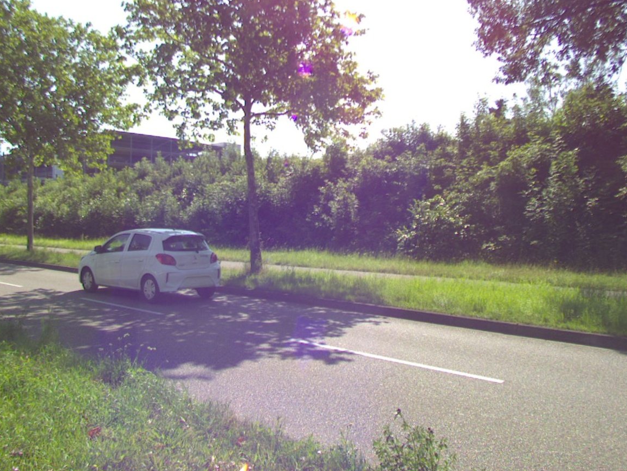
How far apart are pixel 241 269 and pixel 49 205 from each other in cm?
4143

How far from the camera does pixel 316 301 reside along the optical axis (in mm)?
11120

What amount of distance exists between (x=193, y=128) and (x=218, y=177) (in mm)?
19113

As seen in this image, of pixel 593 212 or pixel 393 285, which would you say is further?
pixel 593 212

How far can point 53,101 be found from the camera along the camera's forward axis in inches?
878

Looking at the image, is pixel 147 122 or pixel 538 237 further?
pixel 538 237

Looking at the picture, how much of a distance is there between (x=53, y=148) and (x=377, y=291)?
17467 millimetres

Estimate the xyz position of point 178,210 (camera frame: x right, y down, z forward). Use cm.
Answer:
(-886, -157, 3477)

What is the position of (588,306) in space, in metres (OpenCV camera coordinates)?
(4.59, 1.14, 9.53)

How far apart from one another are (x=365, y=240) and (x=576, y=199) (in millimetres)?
8504

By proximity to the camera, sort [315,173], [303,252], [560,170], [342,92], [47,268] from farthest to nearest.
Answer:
[315,173] > [303,252] > [560,170] > [47,268] > [342,92]

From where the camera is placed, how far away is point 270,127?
18076 mm

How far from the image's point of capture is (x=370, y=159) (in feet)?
93.1

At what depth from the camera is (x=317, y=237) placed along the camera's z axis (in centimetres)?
2766

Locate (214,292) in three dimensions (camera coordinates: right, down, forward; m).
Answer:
(-1.78, 0.99, 9.68)

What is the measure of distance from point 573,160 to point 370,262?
8.54 meters

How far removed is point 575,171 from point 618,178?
199 centimetres

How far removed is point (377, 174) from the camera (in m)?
27.5

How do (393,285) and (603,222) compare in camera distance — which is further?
(603,222)

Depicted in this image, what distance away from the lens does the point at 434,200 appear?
2290 centimetres

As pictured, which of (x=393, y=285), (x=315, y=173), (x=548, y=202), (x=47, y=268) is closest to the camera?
(x=393, y=285)

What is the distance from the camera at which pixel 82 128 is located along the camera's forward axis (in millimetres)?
23125

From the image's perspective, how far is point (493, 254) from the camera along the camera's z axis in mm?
21390
